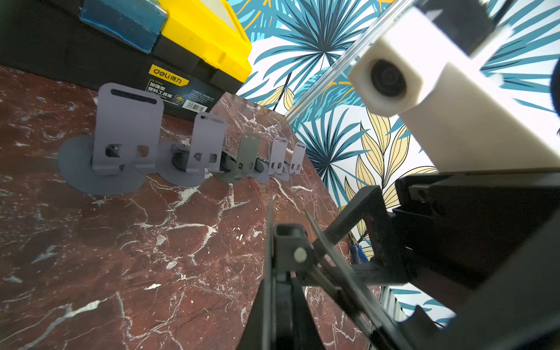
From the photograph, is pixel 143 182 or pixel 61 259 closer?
pixel 61 259

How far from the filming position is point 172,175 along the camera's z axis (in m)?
0.303

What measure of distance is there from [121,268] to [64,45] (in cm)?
24.4

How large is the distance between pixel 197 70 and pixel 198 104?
7.1 centimetres

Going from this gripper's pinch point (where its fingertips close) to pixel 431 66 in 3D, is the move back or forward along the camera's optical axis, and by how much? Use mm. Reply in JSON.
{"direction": "back", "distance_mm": 19}

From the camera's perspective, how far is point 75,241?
0.621ft

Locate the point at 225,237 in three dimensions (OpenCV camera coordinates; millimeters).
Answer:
(-86, 95, 314)

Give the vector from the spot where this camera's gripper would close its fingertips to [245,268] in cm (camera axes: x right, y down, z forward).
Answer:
(-5.4, 8.9, 21.6)

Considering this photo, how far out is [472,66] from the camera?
0.075 meters

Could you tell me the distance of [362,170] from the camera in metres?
0.736

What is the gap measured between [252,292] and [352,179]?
0.581 metres

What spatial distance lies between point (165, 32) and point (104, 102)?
0.119 metres

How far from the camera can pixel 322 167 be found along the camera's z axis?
2.714ft

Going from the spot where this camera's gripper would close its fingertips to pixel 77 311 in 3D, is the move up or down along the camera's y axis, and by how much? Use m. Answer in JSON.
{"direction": "down", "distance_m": 0.059}

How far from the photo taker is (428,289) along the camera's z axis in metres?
0.121

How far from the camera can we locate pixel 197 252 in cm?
27.0

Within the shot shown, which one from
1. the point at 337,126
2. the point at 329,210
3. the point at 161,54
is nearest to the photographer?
the point at 161,54

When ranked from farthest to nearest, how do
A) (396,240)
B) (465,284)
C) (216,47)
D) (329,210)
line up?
1. (329,210)
2. (216,47)
3. (396,240)
4. (465,284)

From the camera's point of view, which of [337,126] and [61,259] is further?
[337,126]

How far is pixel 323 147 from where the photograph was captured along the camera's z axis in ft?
2.705

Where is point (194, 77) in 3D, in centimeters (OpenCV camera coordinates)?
(-13.8, -14.8, 31.8)

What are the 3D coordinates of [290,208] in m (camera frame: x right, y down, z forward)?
(0.027, 0.080, 0.500)

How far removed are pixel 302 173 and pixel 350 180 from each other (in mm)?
220

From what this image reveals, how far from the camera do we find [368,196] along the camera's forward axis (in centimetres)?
13.4

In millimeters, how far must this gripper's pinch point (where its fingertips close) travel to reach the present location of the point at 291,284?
14

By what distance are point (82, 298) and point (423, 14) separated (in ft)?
0.972

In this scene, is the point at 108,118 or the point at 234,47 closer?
the point at 108,118
